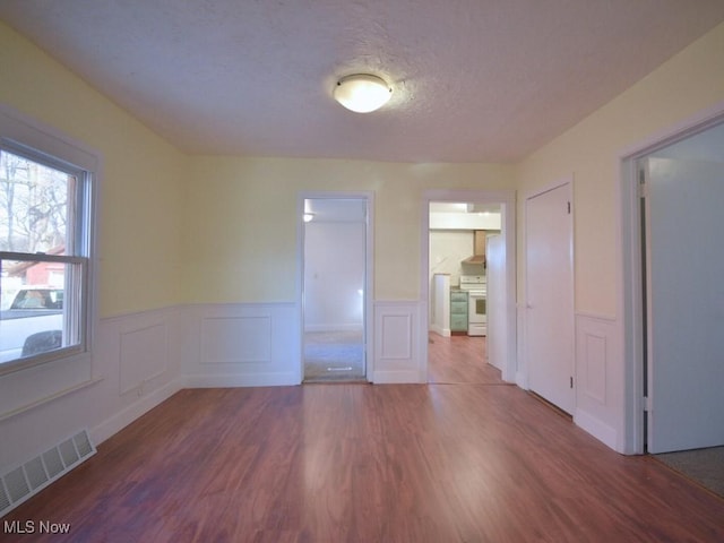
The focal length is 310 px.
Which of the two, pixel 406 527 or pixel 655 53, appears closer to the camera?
pixel 406 527

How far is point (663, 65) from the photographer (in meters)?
1.81

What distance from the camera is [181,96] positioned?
2199mm

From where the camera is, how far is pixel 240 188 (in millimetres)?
3330

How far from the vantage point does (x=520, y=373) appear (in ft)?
10.9

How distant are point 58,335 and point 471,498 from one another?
2683 mm

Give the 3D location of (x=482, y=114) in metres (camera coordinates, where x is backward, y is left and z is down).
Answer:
(-2.41, -0.94, -1.23)

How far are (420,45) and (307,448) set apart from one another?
102 inches

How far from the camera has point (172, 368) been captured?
3.11 meters

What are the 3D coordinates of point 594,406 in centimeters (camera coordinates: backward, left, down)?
(-235, -178, 103)

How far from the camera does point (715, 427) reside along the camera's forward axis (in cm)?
211

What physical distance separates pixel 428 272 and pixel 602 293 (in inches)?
60.9

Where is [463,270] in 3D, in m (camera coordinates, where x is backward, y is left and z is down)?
(-6.70, -2.21, -0.01)

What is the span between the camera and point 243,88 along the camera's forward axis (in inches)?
82.5

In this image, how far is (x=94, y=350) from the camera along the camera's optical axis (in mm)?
2145

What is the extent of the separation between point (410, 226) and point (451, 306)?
3188 mm

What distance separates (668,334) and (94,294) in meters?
3.92

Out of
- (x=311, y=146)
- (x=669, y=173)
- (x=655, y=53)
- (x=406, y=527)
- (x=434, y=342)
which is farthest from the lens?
(x=434, y=342)

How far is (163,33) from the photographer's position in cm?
161

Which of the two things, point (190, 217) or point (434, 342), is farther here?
point (434, 342)

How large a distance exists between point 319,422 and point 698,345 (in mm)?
2761

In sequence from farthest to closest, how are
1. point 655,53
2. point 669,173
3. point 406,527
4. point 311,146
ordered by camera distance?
point 311,146, point 669,173, point 655,53, point 406,527

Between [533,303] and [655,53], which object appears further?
[533,303]
